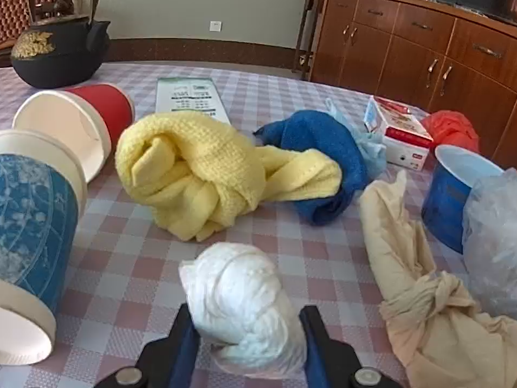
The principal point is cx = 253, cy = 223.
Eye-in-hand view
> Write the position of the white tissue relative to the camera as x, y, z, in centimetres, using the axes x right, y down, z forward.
[-0.2, 2.1, 9.3]
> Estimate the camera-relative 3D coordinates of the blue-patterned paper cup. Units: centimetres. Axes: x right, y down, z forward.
[-8.0, 1.0, 8.6]
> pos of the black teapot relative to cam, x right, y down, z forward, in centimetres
[-23.4, -22.2, 32.2]
